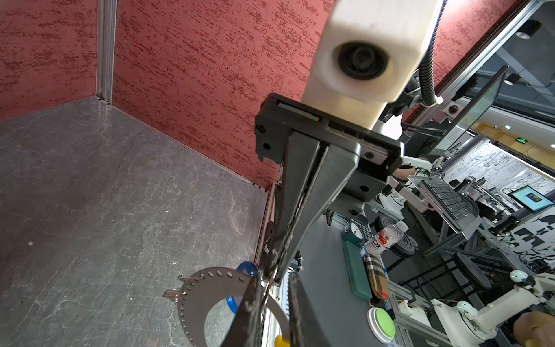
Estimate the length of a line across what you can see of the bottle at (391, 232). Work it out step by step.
True span ≈ 17.8 cm
Endpoints: (368, 251), (405, 223)
Span in the image = √((405 − 368)² + (251 − 223)²) = 46 px
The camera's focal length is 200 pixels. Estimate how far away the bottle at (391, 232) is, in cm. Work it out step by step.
Distance from the camera = focal length × true span ÷ span in the image = 200 × 17.8 ÷ 46 = 77.4 cm
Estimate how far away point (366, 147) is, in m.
0.131
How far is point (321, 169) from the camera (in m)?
0.117
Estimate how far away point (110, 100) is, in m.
0.754
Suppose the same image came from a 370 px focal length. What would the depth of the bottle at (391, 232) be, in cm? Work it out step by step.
Distance from the camera = focal length × true span ÷ span in the image = 370 × 17.8 ÷ 46 = 143.2 cm
